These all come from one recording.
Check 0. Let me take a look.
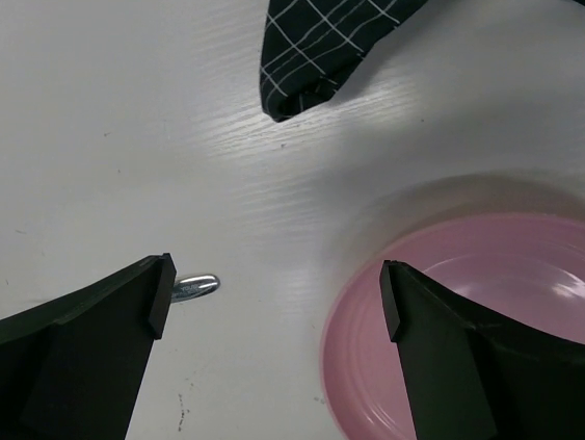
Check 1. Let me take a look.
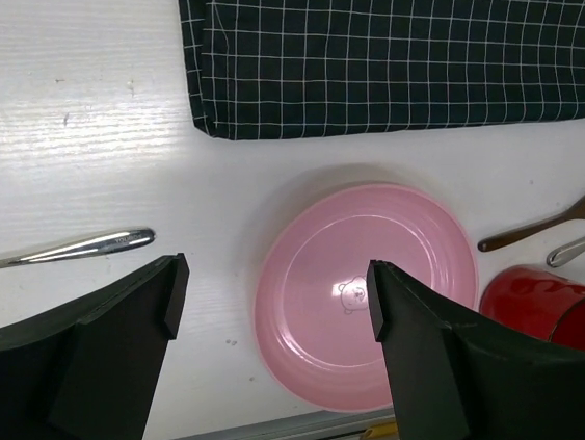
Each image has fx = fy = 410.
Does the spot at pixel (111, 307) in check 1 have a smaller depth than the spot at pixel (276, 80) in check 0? Yes
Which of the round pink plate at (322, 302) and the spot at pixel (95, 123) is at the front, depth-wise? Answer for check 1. The spot at pixel (95, 123)
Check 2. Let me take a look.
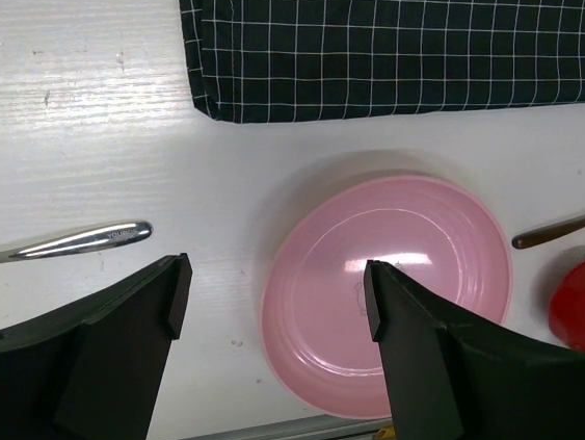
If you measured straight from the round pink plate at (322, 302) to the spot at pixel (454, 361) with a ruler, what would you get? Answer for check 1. Approximately 280 millimeters
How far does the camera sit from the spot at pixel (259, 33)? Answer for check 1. Approximately 294 millimeters
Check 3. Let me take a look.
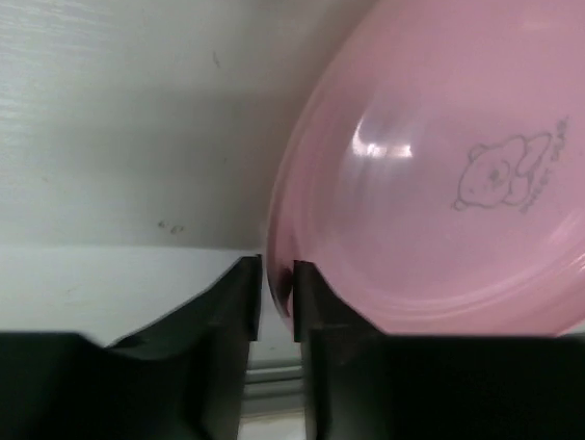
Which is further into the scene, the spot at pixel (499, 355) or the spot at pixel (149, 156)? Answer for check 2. The spot at pixel (149, 156)
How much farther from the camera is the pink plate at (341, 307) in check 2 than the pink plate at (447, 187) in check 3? 167 millimeters
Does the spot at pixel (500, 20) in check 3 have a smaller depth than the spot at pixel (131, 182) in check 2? Yes
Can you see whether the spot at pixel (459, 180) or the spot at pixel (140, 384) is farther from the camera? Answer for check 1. The spot at pixel (459, 180)
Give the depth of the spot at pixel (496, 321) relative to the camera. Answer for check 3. Approximately 202 millimeters
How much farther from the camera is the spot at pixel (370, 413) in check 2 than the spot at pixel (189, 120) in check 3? 208 millimeters
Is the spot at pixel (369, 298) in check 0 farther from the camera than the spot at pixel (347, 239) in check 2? No
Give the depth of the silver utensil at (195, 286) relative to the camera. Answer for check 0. Approximately 289 millimeters
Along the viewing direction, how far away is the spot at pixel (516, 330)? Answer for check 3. Approximately 204 millimeters
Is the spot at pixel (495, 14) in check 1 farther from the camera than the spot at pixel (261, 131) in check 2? Yes
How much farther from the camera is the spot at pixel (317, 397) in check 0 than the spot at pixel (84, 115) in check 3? 177 millimeters
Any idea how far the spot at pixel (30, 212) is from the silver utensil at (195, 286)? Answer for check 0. Approximately 148 millimeters
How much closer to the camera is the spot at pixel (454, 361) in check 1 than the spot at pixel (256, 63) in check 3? 39 millimeters
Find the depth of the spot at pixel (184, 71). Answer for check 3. Approximately 112 millimeters
